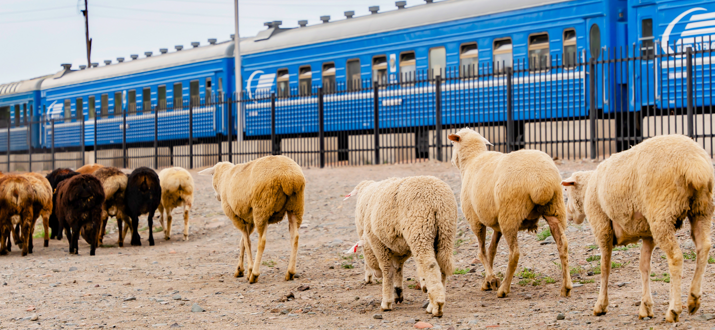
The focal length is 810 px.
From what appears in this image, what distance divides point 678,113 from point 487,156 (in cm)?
986

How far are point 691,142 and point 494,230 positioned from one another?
2332mm

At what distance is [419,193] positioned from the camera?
21.6ft

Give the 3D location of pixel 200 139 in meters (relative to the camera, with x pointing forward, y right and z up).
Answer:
(24.79, -4.83, 0.78)

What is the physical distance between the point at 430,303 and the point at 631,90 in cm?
1147

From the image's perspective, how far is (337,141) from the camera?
21452mm

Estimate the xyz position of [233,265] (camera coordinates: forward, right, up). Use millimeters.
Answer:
(10865, -1665, -1349)

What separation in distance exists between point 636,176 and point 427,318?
1.92 metres

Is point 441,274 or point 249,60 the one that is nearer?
point 441,274

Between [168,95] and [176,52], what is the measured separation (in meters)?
1.56

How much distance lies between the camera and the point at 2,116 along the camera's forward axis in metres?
36.8

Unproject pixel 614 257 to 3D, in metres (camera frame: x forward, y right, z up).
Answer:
(8.70, 2.72, -0.98)

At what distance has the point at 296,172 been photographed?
9.07 metres

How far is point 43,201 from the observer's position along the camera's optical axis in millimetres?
12363

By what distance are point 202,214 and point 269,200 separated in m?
7.67

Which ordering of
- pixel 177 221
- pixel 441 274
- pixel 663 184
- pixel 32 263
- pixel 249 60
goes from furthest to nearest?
pixel 249 60, pixel 177 221, pixel 32 263, pixel 441 274, pixel 663 184

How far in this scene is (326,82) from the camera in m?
21.5

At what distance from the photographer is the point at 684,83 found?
15.7 meters

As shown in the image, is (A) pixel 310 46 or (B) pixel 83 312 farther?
(A) pixel 310 46

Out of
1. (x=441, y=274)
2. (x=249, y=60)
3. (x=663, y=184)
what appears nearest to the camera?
(x=663, y=184)

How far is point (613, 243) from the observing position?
21.0 ft

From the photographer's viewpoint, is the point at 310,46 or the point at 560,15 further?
the point at 310,46

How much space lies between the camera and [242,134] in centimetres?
2276
